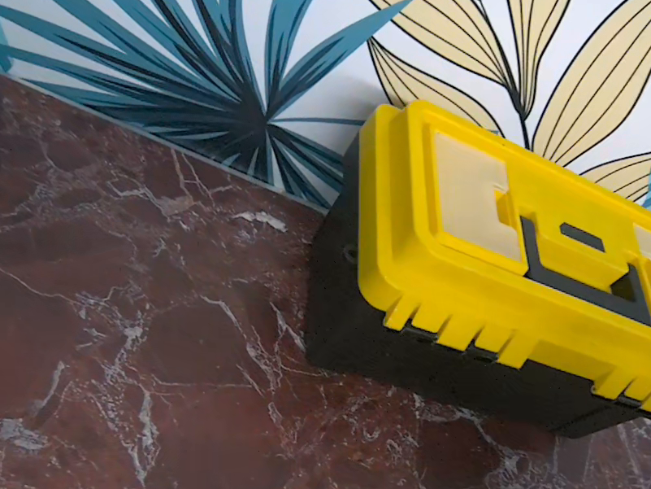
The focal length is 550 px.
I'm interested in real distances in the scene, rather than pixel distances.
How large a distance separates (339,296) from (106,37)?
0.979ft

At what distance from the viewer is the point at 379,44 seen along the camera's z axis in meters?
0.498

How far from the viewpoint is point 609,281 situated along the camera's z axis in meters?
0.464

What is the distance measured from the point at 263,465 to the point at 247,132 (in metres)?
0.307

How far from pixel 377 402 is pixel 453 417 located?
89 mm

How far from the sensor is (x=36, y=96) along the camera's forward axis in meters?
0.508

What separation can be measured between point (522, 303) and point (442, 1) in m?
0.237

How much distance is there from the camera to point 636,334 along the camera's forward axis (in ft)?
1.381

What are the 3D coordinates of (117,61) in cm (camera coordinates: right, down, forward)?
(-19.1, -15.2, 51.8)

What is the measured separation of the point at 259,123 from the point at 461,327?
287 mm

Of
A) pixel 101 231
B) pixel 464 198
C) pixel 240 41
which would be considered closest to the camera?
pixel 464 198

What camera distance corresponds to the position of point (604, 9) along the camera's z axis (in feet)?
1.557

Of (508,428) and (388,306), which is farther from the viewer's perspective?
(508,428)

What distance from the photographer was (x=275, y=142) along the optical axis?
0.574m

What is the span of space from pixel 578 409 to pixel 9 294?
0.503 meters

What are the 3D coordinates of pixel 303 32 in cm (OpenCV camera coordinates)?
(-2.0, -16.3, 49.3)

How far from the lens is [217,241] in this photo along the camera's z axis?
514mm

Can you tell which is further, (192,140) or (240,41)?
(192,140)

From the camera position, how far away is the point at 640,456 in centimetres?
62.8

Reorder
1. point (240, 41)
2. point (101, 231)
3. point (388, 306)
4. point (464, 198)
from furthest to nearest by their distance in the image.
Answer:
point (240, 41) → point (101, 231) → point (464, 198) → point (388, 306)

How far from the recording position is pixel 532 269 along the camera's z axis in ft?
1.335

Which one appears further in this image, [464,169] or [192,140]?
[192,140]

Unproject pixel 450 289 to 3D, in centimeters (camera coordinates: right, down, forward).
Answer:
(8.4, 3.1, 37.5)
